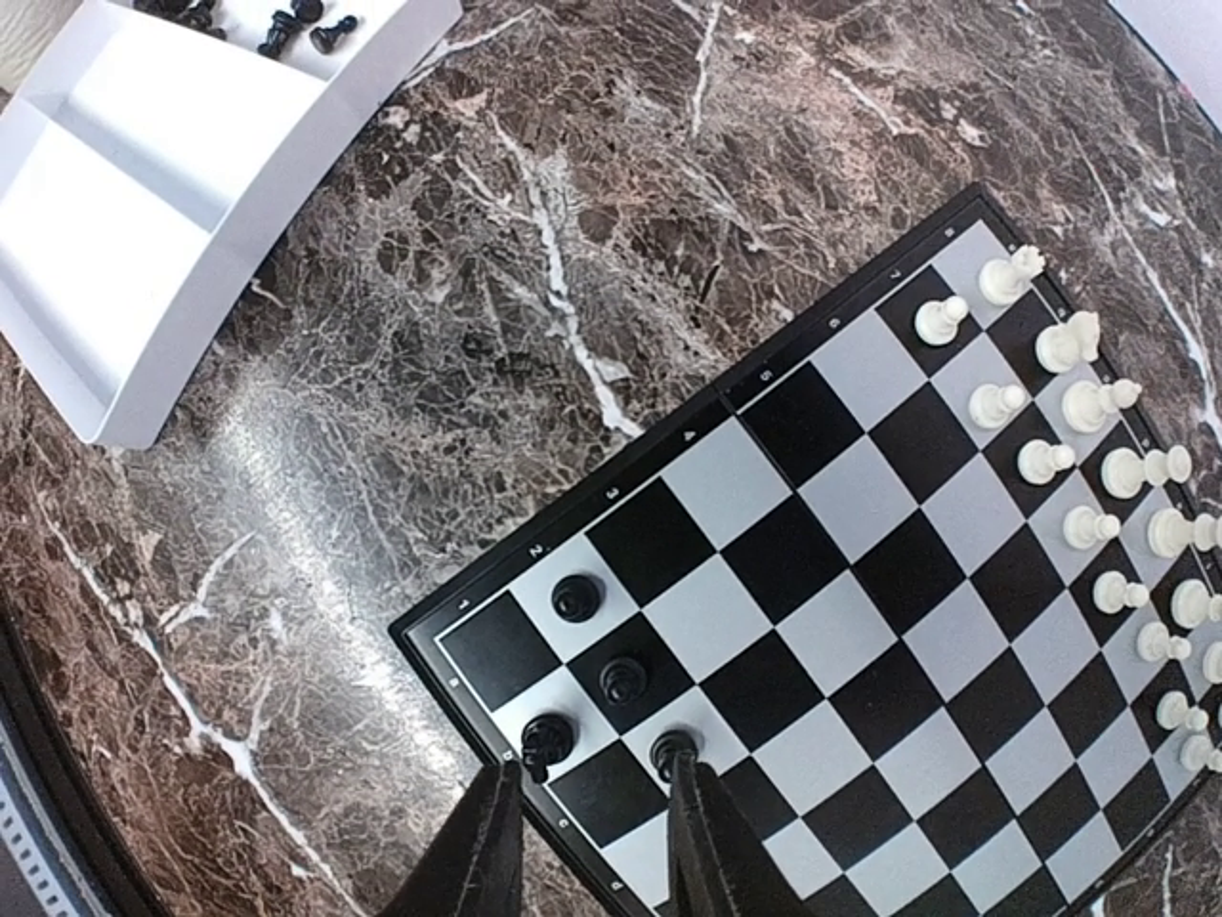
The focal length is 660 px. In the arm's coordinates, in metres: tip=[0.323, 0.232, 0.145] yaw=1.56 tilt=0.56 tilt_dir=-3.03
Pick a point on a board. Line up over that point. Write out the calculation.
Board: at (846, 593)
Spot straight below the gripper: (625, 661)
Offset right in the picture ≈ 0.074 m
Offset up in the picture ≈ 0.021 m
Picture right, in the arm's axes = (cos(yaw), sin(yaw)) = (cos(1.56), sin(1.56)) = (0.011, 1.000)
Picture up, in the arm's axes = (-sin(yaw), cos(yaw)) = (-1.000, 0.011)
Move = offset right × picture right + offset up × picture up = 0.074 × (0.011, 1.000) + 0.021 × (-1.000, 0.011) = (-0.020, 0.074) m
Goal = tip + move = (0.323, 0.232) + (-0.020, 0.074) = (0.303, 0.306) m
Distance to move = √((-0.020)² + 0.074²) = 0.077 m
Lined up already (within 0.02 m)? 0.077 ≥ 0.02, so no
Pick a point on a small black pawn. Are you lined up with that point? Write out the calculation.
Small black pawn: at (329, 37)
Spot straight below the gripper: (625, 661)
Offset right in the picture ≈ -0.138 m
Offset up in the picture ≈ 0.276 m
Picture right, in the arm's axes = (cos(yaw), sin(yaw)) = (cos(1.56), sin(1.56)) = (0.011, 1.000)
Picture up, in the arm's axes = (-sin(yaw), cos(yaw)) = (-1.000, 0.011)
Move = offset right × picture right + offset up × picture up = -0.138 × (0.011, 1.000) + 0.276 × (-1.000, 0.011) = (-0.278, -0.135) m
Goal = tip + move = (0.323, 0.232) + (-0.278, -0.135) = (0.045, 0.097) m
Distance to move = √((-0.278)² + (-0.135)²) = 0.309 m
Lined up (within 0.02 m)? 0.309 ≥ 0.02, so no
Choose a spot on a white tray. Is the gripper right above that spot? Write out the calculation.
White tray: at (163, 151)
Spot straight below the gripper: (625, 661)
Offset right in the picture ≈ -0.241 m
Offset up in the picture ≈ 0.236 m
Picture right, in the arm's axes = (cos(yaw), sin(yaw)) = (cos(1.56), sin(1.56)) = (0.011, 1.000)
Picture up, in the arm's axes = (-sin(yaw), cos(yaw)) = (-1.000, 0.011)
Move = offset right × picture right + offset up × picture up = -0.241 × (0.011, 1.000) + 0.236 × (-1.000, 0.011) = (-0.239, -0.238) m
Goal = tip + move = (0.323, 0.232) + (-0.239, -0.238) = (0.084, -0.006) m
Distance to move = √((-0.239)² + (-0.238)²) = 0.337 m
Lined up (within 0.02 m)? 0.337 ≥ 0.02, so no
